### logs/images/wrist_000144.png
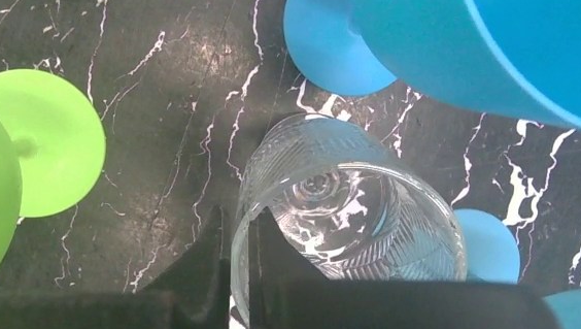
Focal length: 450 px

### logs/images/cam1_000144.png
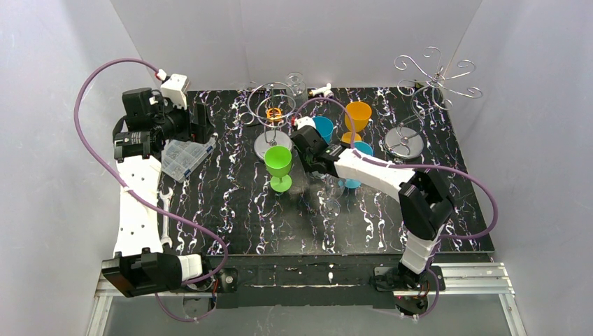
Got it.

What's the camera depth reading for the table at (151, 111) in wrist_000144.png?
Approx. 22.3 cm.
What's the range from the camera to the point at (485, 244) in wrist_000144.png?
Approx. 26.8 cm.
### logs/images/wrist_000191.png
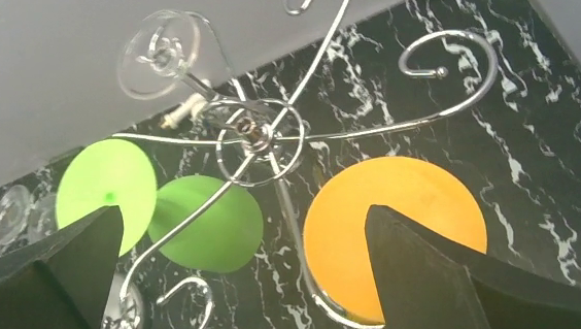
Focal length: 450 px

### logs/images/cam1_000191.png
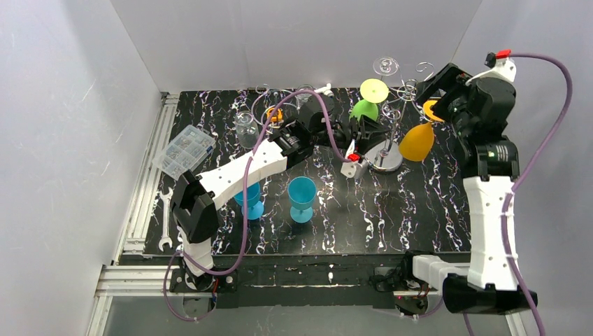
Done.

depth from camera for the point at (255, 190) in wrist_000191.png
Approx. 63.0 cm.
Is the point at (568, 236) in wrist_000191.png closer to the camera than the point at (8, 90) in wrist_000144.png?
Nope.
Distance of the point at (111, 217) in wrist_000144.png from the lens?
Approx. 22.7 cm.
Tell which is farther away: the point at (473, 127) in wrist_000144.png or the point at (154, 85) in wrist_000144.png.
The point at (473, 127) in wrist_000144.png.
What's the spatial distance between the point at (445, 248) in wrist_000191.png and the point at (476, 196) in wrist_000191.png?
Approx. 45.8 cm.
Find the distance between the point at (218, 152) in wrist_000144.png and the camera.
Approx. 23.3 cm.
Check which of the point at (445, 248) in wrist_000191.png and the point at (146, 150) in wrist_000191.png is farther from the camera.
The point at (146, 150) in wrist_000191.png.
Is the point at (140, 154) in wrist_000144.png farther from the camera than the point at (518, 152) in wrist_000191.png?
Nope.
